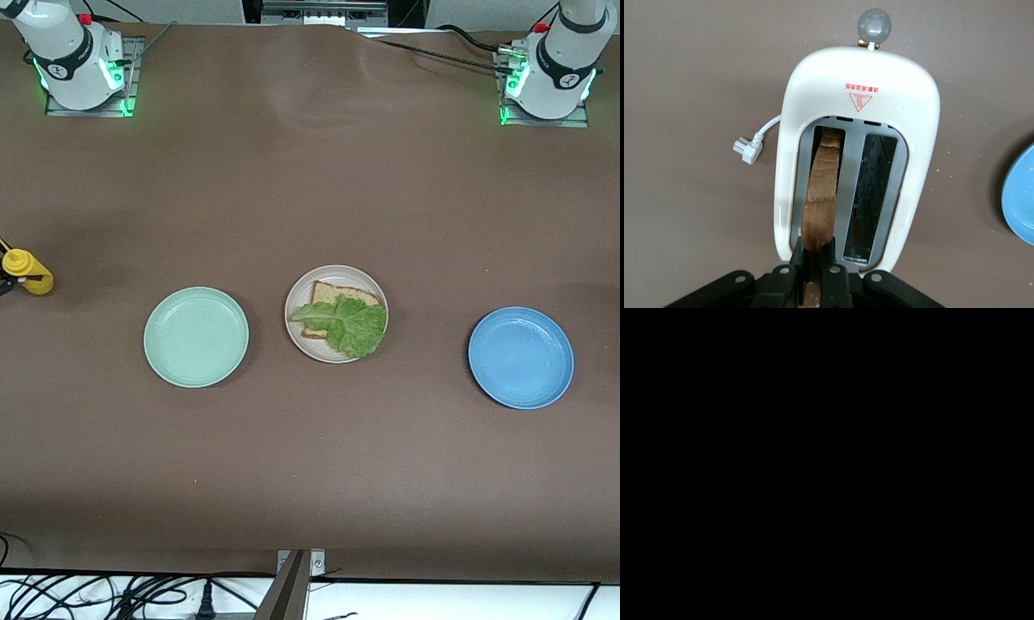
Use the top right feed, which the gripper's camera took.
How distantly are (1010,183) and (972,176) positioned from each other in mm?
48

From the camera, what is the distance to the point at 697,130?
15.07 inches

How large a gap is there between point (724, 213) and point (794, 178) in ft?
0.910

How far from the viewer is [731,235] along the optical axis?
1.463ft

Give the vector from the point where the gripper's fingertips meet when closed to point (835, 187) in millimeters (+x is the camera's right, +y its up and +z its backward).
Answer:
(13, 41, -3)

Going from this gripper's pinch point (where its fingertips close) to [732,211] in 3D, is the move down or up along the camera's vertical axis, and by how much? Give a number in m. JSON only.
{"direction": "down", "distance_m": 0.032}

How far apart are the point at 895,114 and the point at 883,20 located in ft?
0.246

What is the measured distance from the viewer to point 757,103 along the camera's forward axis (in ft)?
1.176

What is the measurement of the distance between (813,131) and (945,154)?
0.777 feet

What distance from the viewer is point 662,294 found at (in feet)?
1.697

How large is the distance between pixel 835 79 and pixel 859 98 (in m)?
0.023

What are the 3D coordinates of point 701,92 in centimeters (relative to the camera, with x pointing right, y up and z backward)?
(-18.9, 9.5, -36.1)

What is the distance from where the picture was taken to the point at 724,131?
1.242 feet

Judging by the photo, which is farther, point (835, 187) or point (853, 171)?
point (853, 171)

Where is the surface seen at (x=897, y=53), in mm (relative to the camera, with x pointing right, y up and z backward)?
(86, 133, -319)

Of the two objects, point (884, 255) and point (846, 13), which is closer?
point (884, 255)

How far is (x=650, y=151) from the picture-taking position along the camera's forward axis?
0.404 meters

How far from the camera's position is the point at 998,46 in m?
0.305

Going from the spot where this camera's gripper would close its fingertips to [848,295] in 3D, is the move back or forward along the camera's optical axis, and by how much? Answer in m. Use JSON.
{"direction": "back", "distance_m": 0.071}

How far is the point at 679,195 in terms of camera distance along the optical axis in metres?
0.428

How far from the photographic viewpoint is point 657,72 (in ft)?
1.176

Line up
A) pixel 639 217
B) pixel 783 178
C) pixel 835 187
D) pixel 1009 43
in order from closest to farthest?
pixel 835 187, pixel 783 178, pixel 1009 43, pixel 639 217

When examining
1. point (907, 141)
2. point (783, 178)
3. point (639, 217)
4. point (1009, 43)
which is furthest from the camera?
point (639, 217)

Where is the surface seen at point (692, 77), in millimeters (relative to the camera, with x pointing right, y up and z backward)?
(-200, 114, -356)

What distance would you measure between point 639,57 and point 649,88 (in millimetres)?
43

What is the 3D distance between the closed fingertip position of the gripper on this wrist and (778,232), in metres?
0.085

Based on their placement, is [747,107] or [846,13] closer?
[846,13]
